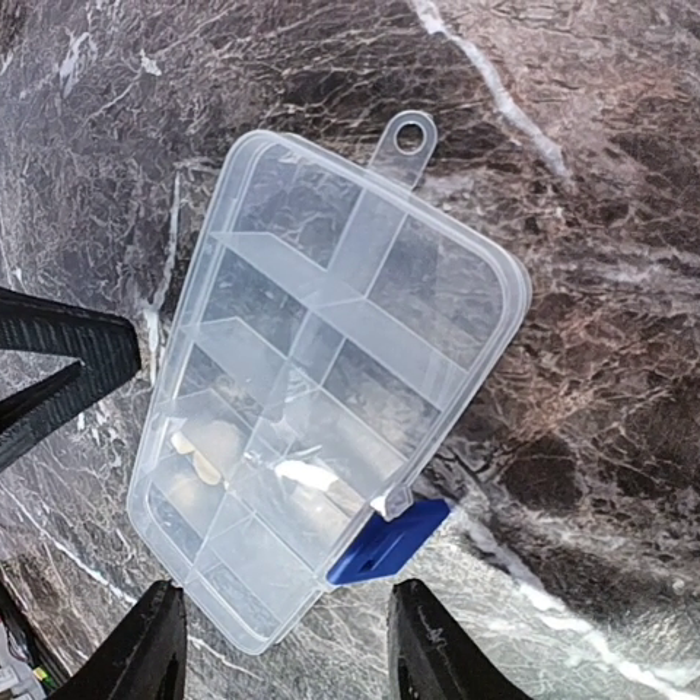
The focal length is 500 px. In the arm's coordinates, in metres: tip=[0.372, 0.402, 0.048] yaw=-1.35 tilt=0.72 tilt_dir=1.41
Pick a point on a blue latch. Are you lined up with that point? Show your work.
Blue latch: at (384, 546)
Where the gripper would land if it went straight down: (320, 577)
Error right in the picture ≈ 0.012 m
Error up in the picture ≈ 0.010 m
Picture right, in the arm's axes = (cos(yaw), sin(yaw)) = (cos(-1.35), sin(-1.35)) = (0.219, -0.976)
Picture up, in the arm's axes = (-sin(yaw), cos(yaw)) = (0.976, 0.219)
Move = error right × picture right + error up × picture up = 0.012 × (0.219, -0.976) + 0.010 × (0.976, 0.219) = (0.012, -0.010) m
Target = tip + move = (0.372, 0.402) + (0.012, -0.010) = (0.384, 0.392) m
Distance to move = √(0.012² + (-0.010)²) = 0.016 m
Lined up (within 0.02 m)? 0.016 < 0.02, so yes
